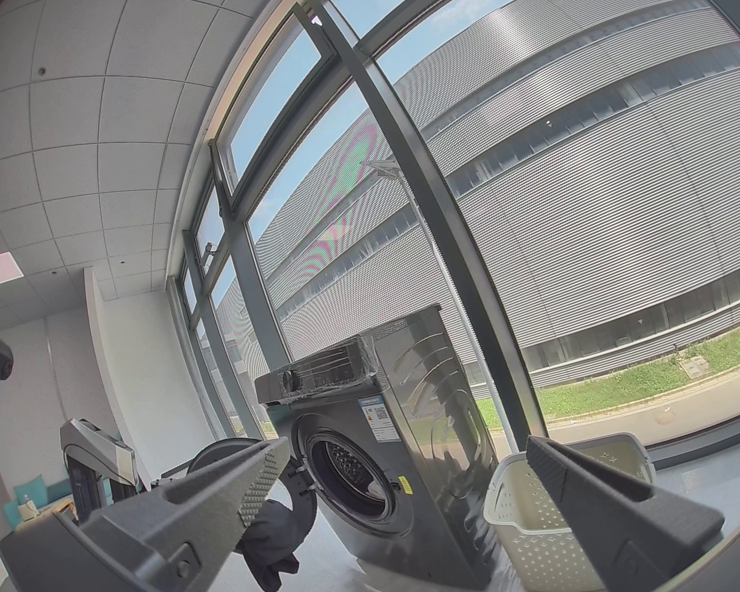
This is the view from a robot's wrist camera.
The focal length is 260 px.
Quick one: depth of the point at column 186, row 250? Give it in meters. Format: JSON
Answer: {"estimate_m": 2.979}
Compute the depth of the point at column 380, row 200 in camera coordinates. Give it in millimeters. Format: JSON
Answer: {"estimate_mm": 1090}
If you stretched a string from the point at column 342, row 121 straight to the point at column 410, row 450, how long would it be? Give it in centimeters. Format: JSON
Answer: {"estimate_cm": 142.5}
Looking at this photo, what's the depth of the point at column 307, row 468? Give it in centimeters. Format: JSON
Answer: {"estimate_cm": 76.6}
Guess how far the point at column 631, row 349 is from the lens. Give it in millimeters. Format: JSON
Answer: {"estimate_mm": 536}
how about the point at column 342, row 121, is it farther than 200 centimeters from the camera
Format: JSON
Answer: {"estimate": false}
